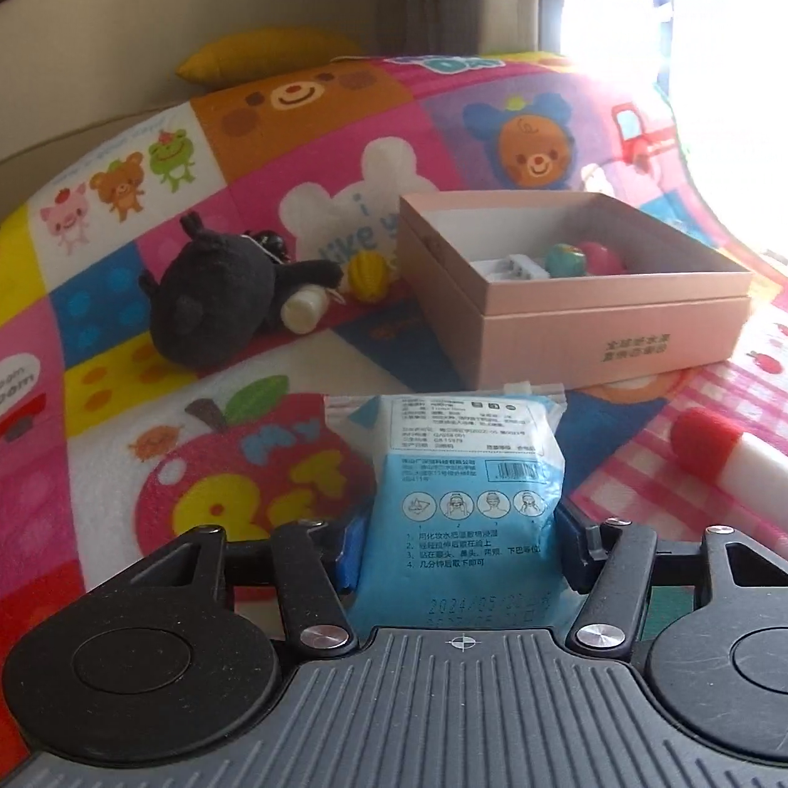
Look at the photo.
Q: I want to know how far the black plush toy seen at (x=215, y=299) is from the camera. Use millimetres. Answer in a sentence.
A: It's 236 mm away.
Q: What gripper opening do I need for the small white bottle seen at (x=303, y=308), in millimetres? Tell me briefly.
A: 27 mm, roughly.
Q: Tell me which of the small white bottle seen at (x=303, y=308) and the yellow cushion seen at (x=266, y=51) sits nearer to the lens. Answer in a sentence.
A: The small white bottle is closer.
Q: Say which is nearer to the lens: the teal ball seen at (x=565, y=261) or the open pink cardboard box seen at (x=585, y=323). Answer in a sentence.
A: I'd say the open pink cardboard box.
Q: How far into the scene is the yellow ribbed ball seen at (x=367, y=274), counting from the camera, in millimetres? Tell me briefly.
A: Around 329 mm.
